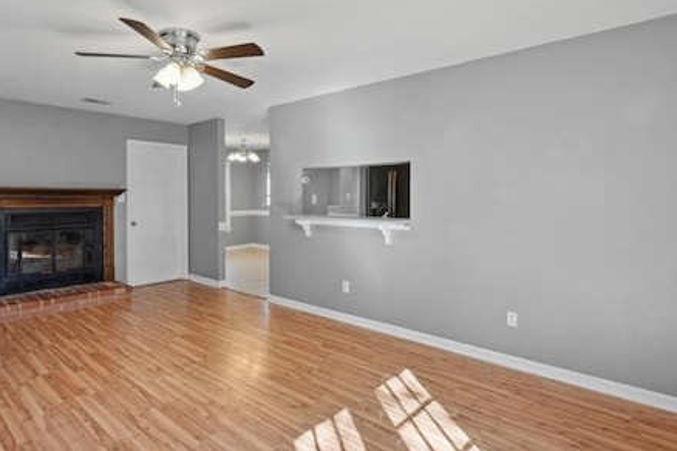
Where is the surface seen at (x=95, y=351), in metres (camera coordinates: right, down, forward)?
(-2.15, 1.10, 3.52)

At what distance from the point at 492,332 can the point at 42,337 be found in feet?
13.5

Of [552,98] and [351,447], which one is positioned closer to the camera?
[351,447]

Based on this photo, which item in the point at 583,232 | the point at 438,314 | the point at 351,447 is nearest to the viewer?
the point at 351,447

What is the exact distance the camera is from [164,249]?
20.5ft

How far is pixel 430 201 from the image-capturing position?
3909 millimetres

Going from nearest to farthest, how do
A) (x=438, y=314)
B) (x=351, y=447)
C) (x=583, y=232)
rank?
1. (x=351, y=447)
2. (x=583, y=232)
3. (x=438, y=314)

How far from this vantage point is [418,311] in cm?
406

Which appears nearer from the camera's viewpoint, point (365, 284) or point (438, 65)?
point (438, 65)

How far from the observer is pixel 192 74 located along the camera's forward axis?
2571 mm

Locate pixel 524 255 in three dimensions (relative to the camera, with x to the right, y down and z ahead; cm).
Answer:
(144, 22, 346)

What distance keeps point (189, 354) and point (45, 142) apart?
3.47 m

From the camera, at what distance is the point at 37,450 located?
217 cm

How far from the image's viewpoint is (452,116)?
3731 mm

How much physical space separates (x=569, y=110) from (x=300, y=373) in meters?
2.83

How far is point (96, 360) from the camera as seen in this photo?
334 cm

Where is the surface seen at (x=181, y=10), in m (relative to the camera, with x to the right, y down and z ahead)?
(-0.97, -1.33, 2.33)

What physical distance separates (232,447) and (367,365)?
142 cm

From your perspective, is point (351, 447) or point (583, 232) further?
point (583, 232)

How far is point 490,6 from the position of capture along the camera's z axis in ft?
8.37

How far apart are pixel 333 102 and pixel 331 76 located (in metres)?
0.63

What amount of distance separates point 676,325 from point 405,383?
1.77 m

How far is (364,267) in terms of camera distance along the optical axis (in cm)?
440
